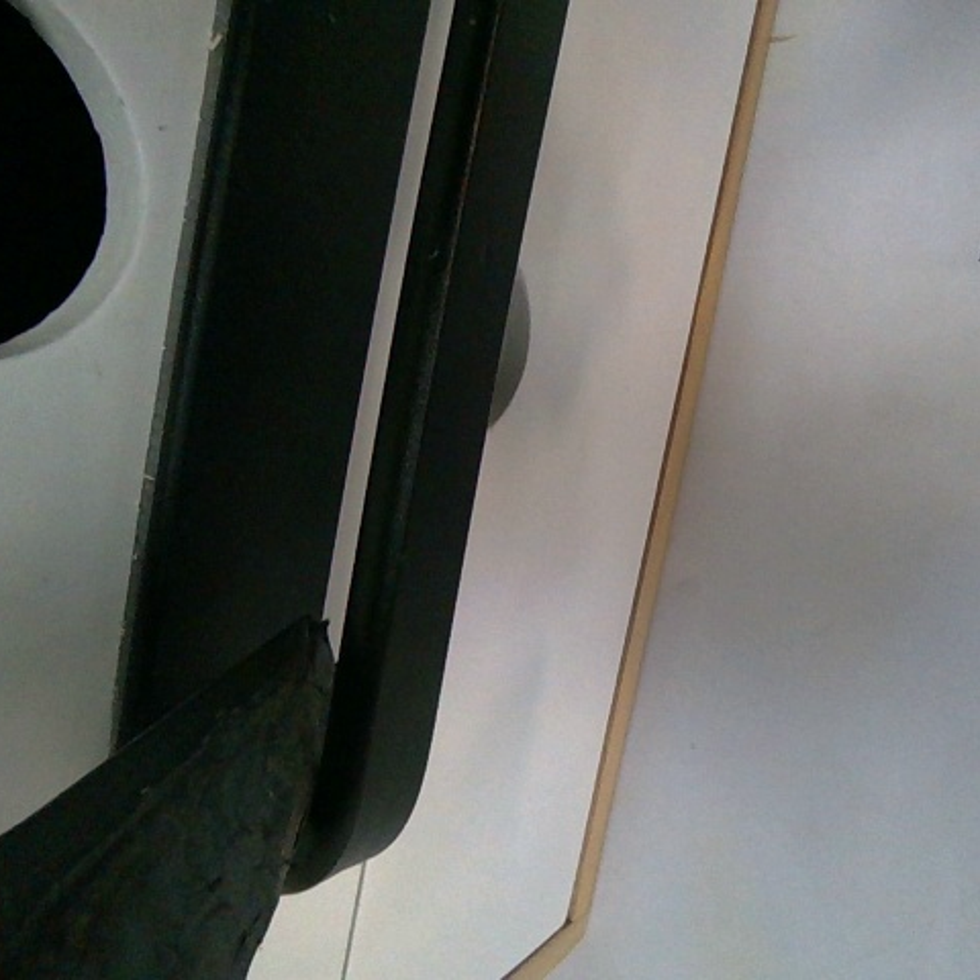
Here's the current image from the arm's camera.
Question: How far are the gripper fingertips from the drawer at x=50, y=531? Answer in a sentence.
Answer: The Euclidean distance from the gripper fingertips to the drawer at x=50, y=531 is 7.3cm.

